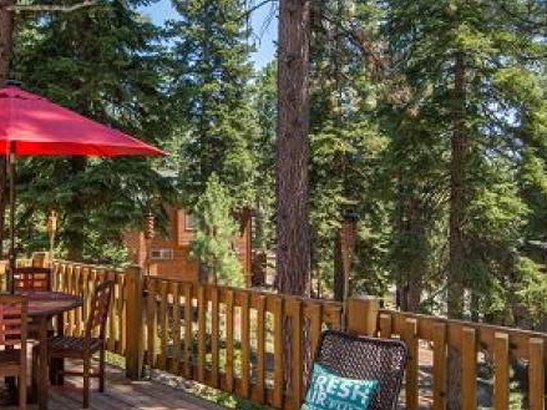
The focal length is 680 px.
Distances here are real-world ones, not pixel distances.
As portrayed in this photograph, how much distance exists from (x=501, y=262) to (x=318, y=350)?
1058 cm

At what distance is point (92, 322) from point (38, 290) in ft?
3.36

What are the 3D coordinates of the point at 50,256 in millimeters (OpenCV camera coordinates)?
(-2320, 535, 6798)

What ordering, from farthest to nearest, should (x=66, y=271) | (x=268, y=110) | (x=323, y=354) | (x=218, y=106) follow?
(x=268, y=110), (x=218, y=106), (x=66, y=271), (x=323, y=354)

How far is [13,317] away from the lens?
4.14 metres

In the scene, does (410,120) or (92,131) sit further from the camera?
(410,120)

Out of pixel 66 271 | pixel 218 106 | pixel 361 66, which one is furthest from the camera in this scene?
pixel 218 106

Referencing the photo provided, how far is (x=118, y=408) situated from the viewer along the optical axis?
192 inches

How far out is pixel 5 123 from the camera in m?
4.25

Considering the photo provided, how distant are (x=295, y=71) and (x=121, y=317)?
3.55 m

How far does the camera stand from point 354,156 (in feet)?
61.9

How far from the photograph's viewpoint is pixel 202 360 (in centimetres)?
532

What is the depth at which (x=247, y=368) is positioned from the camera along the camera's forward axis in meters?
4.97

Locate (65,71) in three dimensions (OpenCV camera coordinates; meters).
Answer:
(-3.29, -2.12, 10.35)

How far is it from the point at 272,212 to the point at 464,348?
19.9 m

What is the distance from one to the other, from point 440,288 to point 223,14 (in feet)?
31.4

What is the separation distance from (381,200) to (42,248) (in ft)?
24.0

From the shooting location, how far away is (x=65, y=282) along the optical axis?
22.0 ft

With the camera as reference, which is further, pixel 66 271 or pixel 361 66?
pixel 361 66

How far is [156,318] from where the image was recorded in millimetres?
5807

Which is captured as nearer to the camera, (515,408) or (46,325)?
(46,325)

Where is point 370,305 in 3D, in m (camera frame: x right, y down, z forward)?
(0.56, 0.59, 4.12)

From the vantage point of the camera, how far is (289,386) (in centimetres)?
487
